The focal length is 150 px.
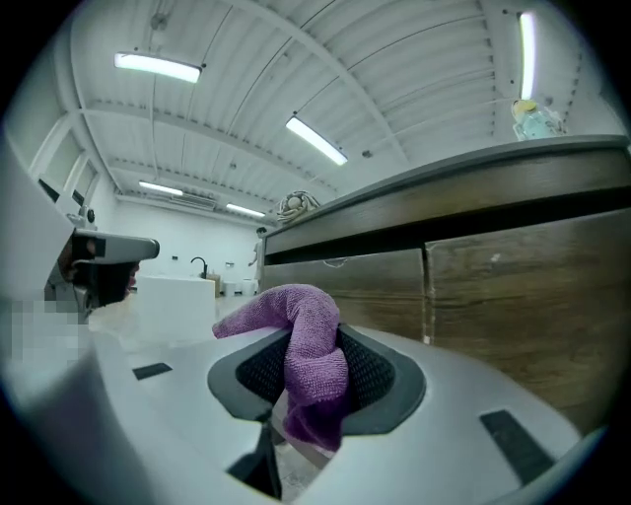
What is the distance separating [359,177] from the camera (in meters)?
3.207

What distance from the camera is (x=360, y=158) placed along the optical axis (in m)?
2.598

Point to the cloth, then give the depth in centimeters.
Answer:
[308,360], 7.9 centimeters

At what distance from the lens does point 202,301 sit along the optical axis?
123.3 centimetres

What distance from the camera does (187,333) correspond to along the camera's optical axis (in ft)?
3.569

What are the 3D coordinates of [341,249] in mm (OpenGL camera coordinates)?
(41, 6, -244)

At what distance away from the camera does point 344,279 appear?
21.9cm

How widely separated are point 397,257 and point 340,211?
11.7cm

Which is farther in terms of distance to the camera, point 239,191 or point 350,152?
point 239,191

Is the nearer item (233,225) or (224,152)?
(224,152)

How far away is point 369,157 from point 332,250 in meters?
2.568

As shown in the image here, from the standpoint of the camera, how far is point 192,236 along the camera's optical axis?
384.0cm

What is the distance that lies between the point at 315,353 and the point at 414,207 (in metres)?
0.181

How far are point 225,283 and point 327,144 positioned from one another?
4.444 metres

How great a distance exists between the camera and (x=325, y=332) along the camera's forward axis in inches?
3.28

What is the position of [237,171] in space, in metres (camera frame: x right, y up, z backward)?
(-1.754, 1.810, -2.851)

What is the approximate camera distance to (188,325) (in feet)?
3.626

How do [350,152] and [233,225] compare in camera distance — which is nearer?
[350,152]
